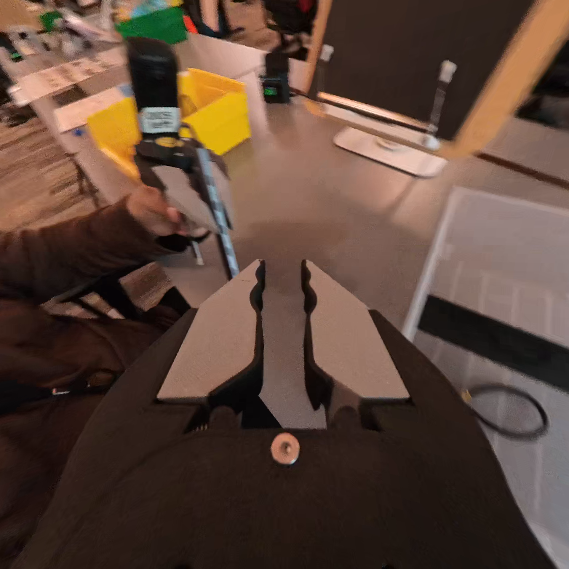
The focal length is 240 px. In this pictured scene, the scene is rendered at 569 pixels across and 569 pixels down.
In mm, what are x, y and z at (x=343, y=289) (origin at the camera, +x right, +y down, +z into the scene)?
(26, 2, 106)

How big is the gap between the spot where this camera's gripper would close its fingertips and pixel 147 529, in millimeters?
128

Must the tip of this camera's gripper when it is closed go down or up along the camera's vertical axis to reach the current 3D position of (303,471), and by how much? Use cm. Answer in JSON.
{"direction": "down", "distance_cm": 5.0}

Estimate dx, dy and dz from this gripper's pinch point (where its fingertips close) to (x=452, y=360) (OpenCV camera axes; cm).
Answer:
(19.8, 10.3, 12.7)

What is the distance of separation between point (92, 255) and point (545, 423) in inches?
23.51

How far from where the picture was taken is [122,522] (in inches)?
1.58

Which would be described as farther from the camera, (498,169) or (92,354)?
(498,169)

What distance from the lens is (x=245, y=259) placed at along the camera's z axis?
1.292ft

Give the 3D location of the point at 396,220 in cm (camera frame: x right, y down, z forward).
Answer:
(18.9, -10.7, 40.2)

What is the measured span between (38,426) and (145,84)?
0.36m

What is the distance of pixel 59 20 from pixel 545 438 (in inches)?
81.03

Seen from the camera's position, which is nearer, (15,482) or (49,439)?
(15,482)

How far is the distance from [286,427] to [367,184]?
1.403ft

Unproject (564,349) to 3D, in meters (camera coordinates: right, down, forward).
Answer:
(0.311, 0.072, 0.264)

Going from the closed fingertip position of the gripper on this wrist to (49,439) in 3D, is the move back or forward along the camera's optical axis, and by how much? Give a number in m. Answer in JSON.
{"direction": "forward", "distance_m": 0.097}

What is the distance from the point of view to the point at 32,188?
2030 millimetres

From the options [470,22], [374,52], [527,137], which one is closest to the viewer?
[470,22]

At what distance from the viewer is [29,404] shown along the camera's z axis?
266 mm

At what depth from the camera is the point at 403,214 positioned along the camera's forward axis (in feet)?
1.33

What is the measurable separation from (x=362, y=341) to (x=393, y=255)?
12.87 inches

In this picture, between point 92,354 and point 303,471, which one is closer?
point 303,471

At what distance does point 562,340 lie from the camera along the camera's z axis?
281 mm

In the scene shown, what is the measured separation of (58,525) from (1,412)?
0.34 meters

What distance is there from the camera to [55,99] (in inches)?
34.51

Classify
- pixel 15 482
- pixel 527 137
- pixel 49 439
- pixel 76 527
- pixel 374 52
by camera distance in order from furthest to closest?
pixel 527 137 → pixel 374 52 → pixel 49 439 → pixel 15 482 → pixel 76 527

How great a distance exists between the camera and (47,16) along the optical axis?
122.6 centimetres

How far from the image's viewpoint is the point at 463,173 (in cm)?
44.3
